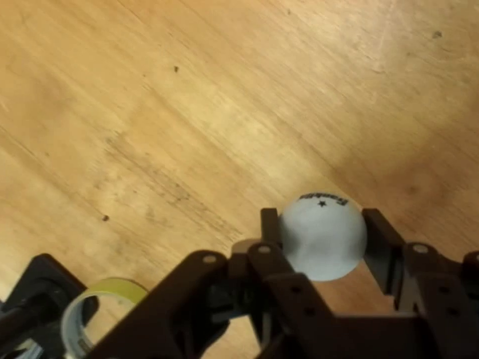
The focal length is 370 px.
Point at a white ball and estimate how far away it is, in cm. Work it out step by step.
Pixel: (323, 225)
Endpoints: (319, 192), (329, 280)
Size in pixels = sqrt((329 - 319)^2 + (280 - 192)^2) = 89 px
True size: about 3.8 cm
Depth = focal length * true size / size in pixels = 370 * 3.8 / 89 = 15.8 cm
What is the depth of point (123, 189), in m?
0.313
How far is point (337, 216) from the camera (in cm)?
15.6
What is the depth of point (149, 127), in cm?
29.8
